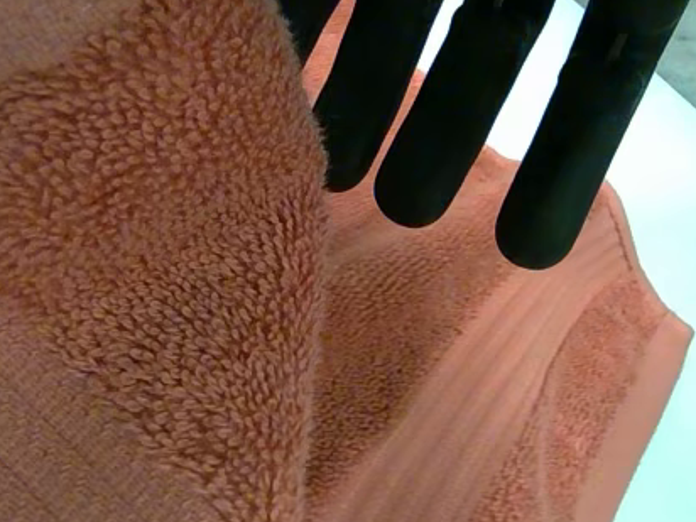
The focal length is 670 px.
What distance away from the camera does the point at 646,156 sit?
1.443 ft

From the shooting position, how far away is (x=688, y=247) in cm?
37.9

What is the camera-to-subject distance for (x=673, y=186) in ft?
1.400

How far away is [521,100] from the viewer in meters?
0.412

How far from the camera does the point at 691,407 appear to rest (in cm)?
28.0

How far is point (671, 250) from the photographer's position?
367 mm
